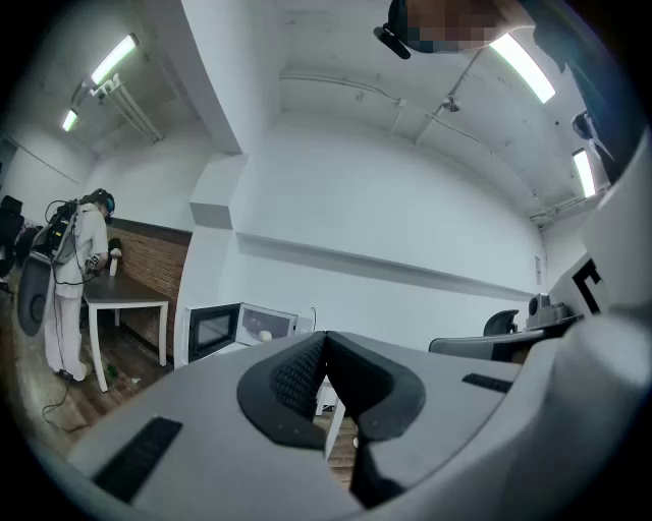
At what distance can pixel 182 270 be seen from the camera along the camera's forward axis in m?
1.183

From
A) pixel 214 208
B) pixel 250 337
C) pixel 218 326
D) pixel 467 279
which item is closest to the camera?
pixel 218 326

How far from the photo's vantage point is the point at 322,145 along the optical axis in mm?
1329

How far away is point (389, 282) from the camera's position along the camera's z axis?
1.287 m

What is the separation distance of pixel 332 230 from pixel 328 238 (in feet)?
0.240

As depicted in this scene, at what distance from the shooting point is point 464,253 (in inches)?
47.69

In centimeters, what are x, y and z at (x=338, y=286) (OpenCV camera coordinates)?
(11.0, 23.7, 125.5)

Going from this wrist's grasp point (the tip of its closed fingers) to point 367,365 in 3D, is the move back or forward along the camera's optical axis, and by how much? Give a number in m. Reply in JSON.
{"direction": "back", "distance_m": 0.042}

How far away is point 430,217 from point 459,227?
0.404 metres

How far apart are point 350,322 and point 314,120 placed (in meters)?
2.147

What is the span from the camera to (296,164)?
1.260m

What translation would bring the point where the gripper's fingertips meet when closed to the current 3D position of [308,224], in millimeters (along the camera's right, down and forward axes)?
(-140, -311, 1041)

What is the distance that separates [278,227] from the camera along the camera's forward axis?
113.2 cm

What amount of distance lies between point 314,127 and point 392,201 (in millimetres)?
1184

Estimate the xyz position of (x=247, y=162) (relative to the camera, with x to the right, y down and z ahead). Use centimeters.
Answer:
(-63.1, -77.4, 104.2)

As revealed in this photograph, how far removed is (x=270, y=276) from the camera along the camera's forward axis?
123.7 cm

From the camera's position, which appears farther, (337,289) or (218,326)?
(337,289)

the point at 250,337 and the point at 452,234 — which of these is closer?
the point at 250,337

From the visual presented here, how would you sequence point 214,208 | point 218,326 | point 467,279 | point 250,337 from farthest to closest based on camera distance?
1. point 467,279
2. point 214,208
3. point 250,337
4. point 218,326

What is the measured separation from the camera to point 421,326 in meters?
1.225

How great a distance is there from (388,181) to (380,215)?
0.391 meters

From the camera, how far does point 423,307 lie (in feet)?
4.128

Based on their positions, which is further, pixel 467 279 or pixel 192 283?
pixel 467 279

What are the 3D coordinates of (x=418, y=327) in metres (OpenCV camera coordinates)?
(0.854, 0.640, 1.222)

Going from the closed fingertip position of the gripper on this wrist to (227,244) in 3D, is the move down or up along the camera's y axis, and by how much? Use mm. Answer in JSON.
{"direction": "up", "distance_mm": 156}

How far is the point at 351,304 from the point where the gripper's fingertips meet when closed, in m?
1.190

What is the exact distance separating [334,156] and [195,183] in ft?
4.801
